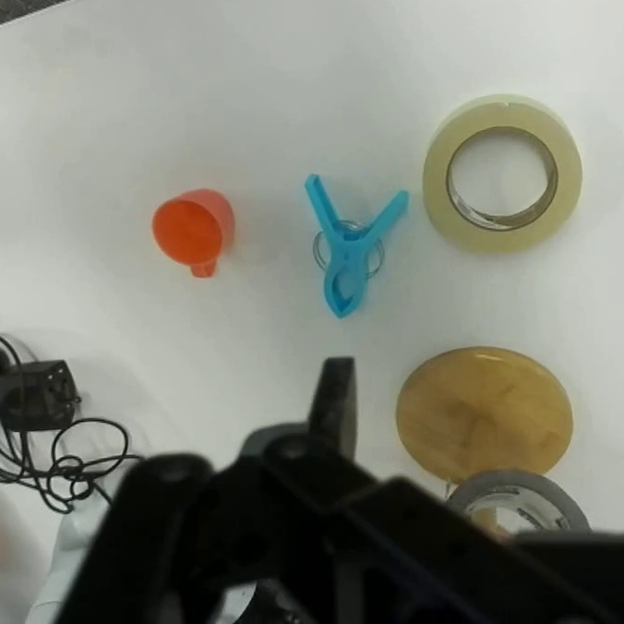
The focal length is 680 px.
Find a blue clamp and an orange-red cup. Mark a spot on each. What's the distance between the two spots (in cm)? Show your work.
Blue clamp: at (354, 239), depth ≈ 53.8 cm
Orange-red cup: at (194, 216), depth ≈ 52.6 cm
Difference across the image ≈ 12.4 cm
Depth difference = 53.8 - 52.6 = 1.2 cm
Distance = sqrt(difference across the image^2 + depth difference^2) = sqrt(12.4^2 + 1.2^2) = 12.5 cm
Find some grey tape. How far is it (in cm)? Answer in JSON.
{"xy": [518, 491], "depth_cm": 44.0}
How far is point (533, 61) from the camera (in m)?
0.473
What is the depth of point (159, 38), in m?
0.493
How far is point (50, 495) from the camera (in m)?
0.712
